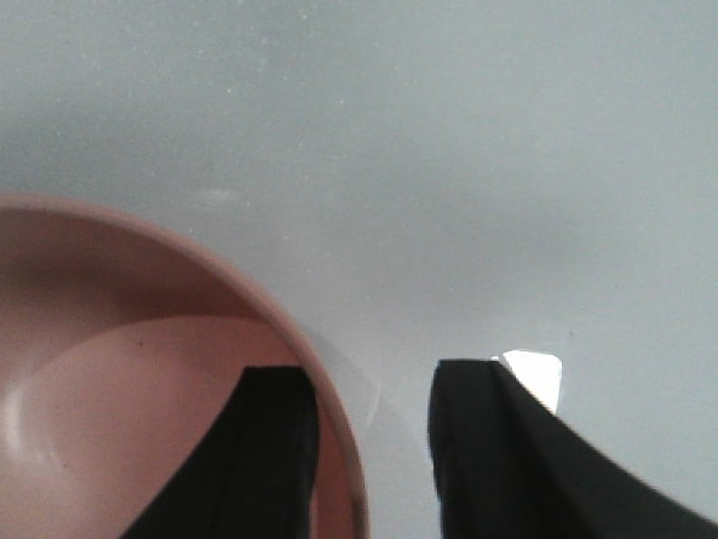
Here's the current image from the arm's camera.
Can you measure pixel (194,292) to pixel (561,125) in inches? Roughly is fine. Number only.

4

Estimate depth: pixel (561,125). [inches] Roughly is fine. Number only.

6

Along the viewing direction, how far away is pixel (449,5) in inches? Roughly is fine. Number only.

6

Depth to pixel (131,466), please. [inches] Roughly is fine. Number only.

7

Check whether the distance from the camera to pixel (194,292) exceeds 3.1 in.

Yes

